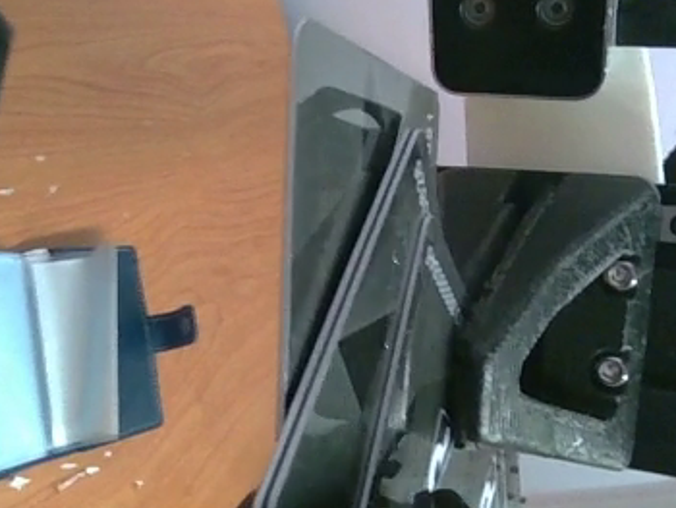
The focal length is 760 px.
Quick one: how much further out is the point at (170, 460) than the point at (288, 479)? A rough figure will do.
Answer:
That's about 392 mm.
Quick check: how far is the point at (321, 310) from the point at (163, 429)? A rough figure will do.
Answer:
About 408 mm, straight-line.
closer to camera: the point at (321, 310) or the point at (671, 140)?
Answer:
the point at (321, 310)
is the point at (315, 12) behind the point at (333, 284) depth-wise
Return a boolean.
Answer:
True
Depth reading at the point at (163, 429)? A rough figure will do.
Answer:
Roughly 466 mm from the viewpoint.
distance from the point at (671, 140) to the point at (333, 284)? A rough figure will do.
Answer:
About 748 mm.
